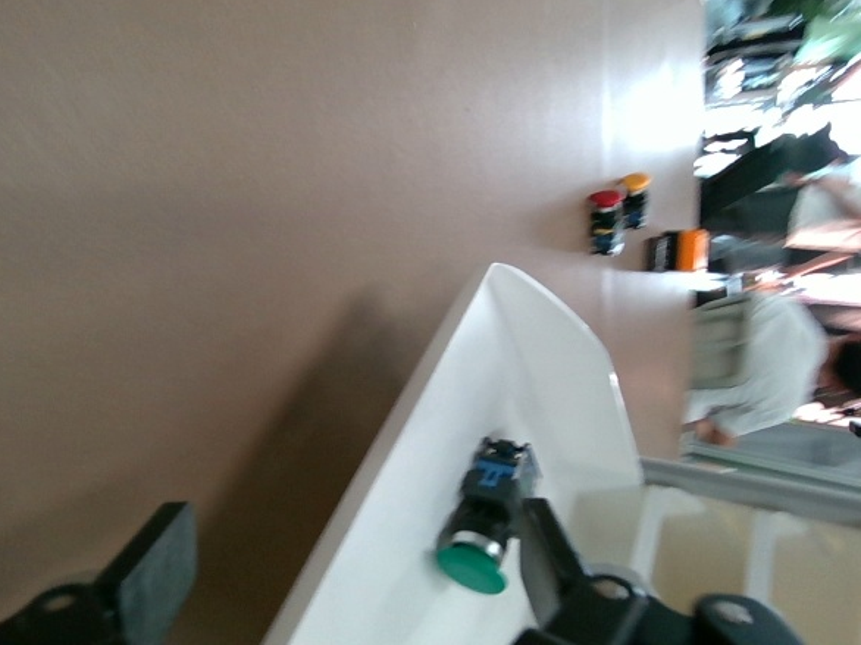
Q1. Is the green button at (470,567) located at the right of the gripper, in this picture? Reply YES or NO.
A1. YES

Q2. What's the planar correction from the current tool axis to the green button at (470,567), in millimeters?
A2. 50 mm to the right; 93 mm down

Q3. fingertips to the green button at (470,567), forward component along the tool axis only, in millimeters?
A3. 130 mm

